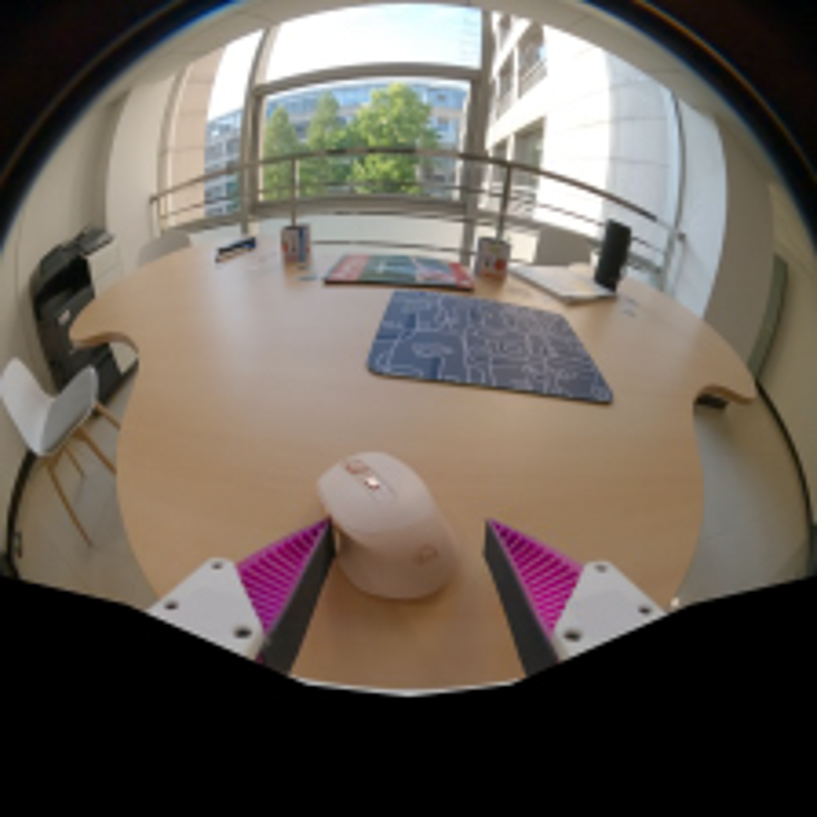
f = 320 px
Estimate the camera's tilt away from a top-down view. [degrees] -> 48
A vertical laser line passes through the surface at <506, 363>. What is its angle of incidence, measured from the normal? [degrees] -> 1
